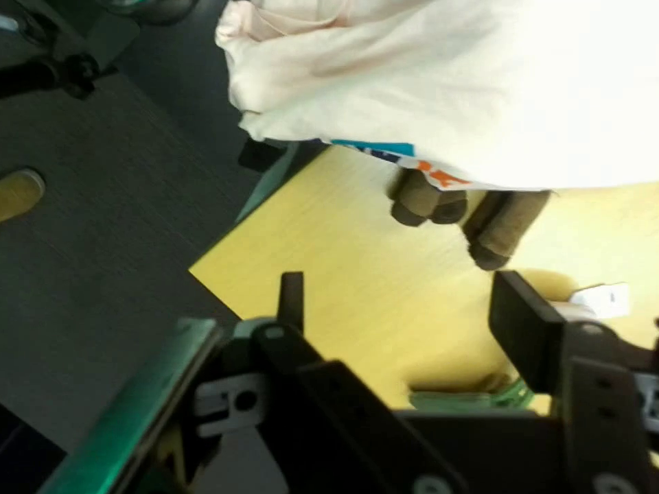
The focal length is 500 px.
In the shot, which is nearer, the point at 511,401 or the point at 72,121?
the point at 511,401

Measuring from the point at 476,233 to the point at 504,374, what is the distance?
0.16m

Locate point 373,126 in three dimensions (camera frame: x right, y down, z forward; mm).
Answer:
(27, -75, 315)

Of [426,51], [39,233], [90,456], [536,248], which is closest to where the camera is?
[90,456]

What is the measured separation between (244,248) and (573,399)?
1.298 ft

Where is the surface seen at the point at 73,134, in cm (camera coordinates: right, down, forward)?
(-62.3, -27.3, 120.9)

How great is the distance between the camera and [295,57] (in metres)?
0.34

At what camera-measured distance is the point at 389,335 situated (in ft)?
1.61

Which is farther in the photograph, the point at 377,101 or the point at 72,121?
the point at 72,121

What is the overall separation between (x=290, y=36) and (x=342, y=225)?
16.4cm

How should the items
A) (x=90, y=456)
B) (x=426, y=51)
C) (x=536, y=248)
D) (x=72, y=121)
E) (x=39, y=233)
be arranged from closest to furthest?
(x=90, y=456), (x=426, y=51), (x=536, y=248), (x=72, y=121), (x=39, y=233)

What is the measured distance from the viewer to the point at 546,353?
125 millimetres

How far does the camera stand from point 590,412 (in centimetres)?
8.4

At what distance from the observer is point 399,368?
50.7cm

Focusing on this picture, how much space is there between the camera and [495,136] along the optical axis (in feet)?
1.01

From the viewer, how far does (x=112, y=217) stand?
1.30 meters

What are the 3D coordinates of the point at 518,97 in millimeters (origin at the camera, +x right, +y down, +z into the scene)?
(110, -87, 296)

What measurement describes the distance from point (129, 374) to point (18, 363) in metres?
0.36

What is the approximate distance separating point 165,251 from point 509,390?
1058mm

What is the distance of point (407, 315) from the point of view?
1.572 ft

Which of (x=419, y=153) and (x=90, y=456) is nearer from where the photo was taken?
(x=90, y=456)

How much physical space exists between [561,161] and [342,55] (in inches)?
6.10

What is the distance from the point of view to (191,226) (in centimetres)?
128.7
